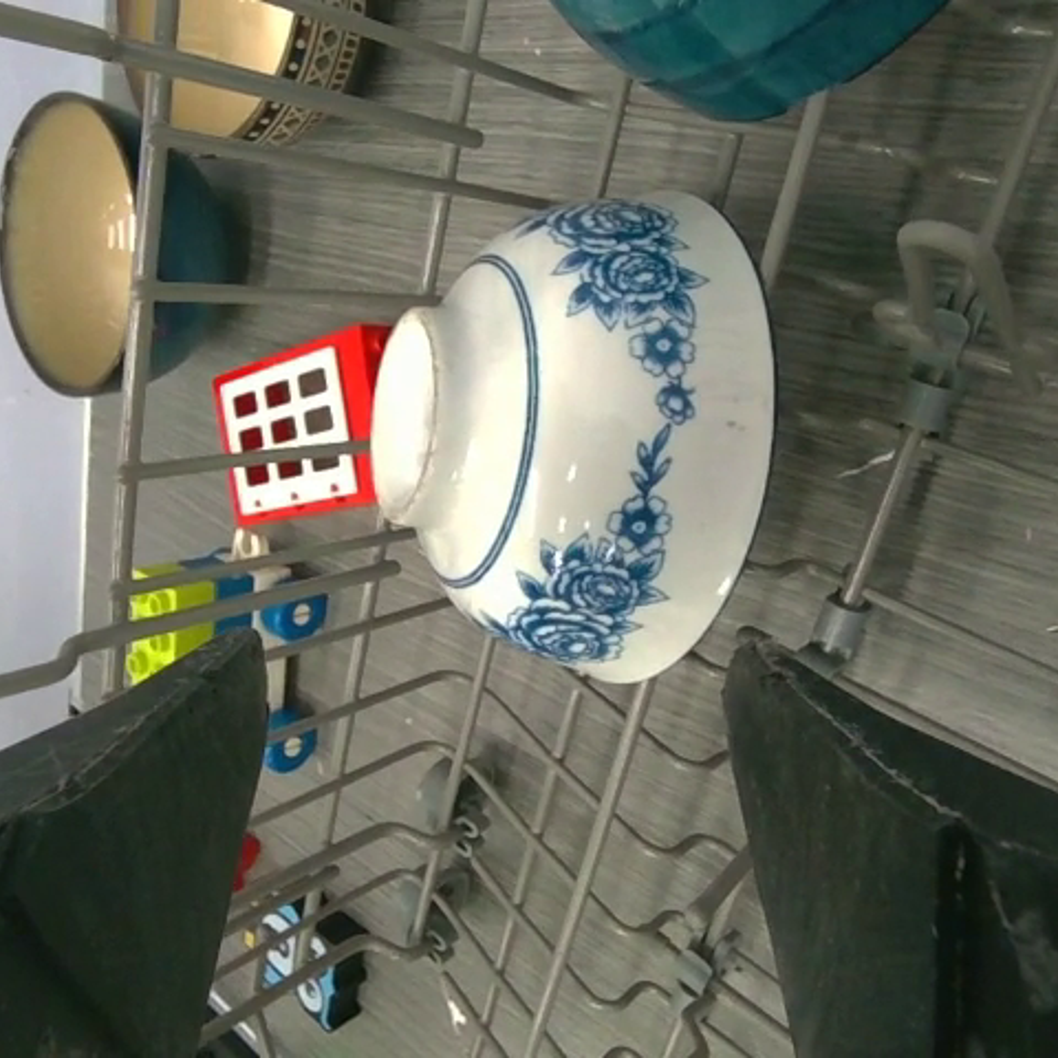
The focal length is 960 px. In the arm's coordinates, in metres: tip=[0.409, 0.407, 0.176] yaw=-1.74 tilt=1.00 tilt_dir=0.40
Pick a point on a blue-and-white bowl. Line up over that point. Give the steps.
Blue-and-white bowl: pixel (574, 386)
Going straight down, the gripper lands at: (678, 610)
Gap right in the image ~ -0.013 m
Gap up in the image ~ 0.045 m
Image right, in the arm's axes = (cos(yaw), sin(yaw)) = (cos(-1.74), sin(-1.74)) = (-0.168, -0.986)
Image up, in the arm's axes = (-sin(yaw), cos(yaw)) = (0.986, -0.168)
Move = gap right * image right + gap up * image up = -0.013 * (-0.168, -0.986) + 0.045 * (0.986, -0.168) = (0.047, 0.005) m
Target = tip + move = (0.409, 0.407) + (0.047, 0.005) = (0.456, 0.412) m
Length of the move = sqrt(0.047**2 + 0.005**2) = 0.047 m
Lined up already (within 0.02 m)? 0.047 >= 0.02, so no
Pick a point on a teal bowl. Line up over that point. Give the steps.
Teal bowl: pixel (67, 186)
Going straight down, the gripper lands at: (678, 610)
Gap right in the image ~ -0.331 m
Gap up in the image ~ 0.151 m
Image right, in the arm's axes = (cos(yaw), sin(yaw)) = (cos(-1.74), sin(-1.74)) = (-0.168, -0.986)
Image up, in the arm's axes = (-sin(yaw), cos(yaw)) = (0.986, -0.168)
Move = gap right * image right + gap up * image up = -0.331 * (-0.168, -0.986) + 0.151 * (0.986, -0.168) = (0.204, 0.301) m
Target = tip + move = (0.409, 0.407) + (0.204, 0.301) = (0.613, 0.708) m
Length of the move = sqrt(0.204**2 + 0.301**2) = 0.364 m
Lined up already (within 0.02 m)? 0.364 >= 0.02, so no
